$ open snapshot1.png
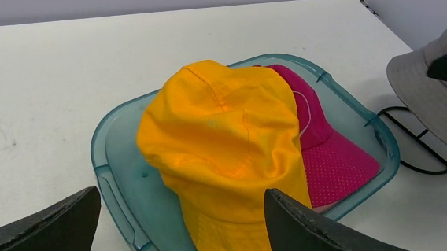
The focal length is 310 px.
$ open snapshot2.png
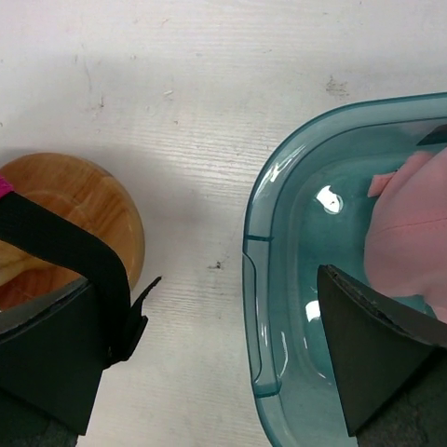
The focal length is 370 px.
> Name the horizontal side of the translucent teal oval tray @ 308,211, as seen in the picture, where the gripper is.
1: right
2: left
2
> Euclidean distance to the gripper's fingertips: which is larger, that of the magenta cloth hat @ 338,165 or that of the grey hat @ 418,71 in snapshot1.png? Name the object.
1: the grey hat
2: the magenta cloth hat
1
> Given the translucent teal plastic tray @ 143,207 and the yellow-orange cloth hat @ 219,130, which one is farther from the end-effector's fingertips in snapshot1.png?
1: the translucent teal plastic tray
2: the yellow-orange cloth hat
1
